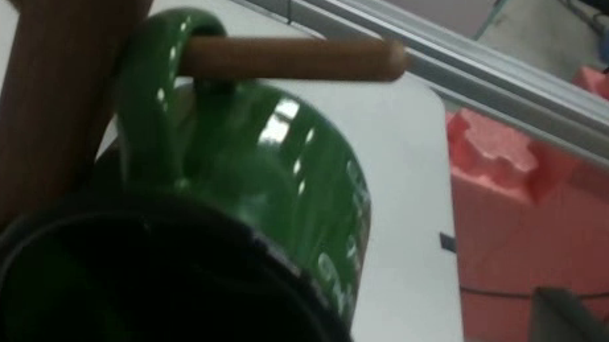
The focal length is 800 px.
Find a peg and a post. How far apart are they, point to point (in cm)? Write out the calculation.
Peg: at (297, 56), depth ≈ 16.6 cm
Post: at (94, 3), depth ≈ 17.0 cm
Offset in the image plane ≈ 4.4 cm
Depth offset = 17.0 - 16.6 = 0.4 cm
Straight-line distance = sqrt(offset in the image plane^2 + depth offset^2) = sqrt(4.4^2 + 0.4^2) = 4.4 cm
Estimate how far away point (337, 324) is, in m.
0.17
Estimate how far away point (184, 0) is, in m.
0.76
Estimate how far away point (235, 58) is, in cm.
17.2
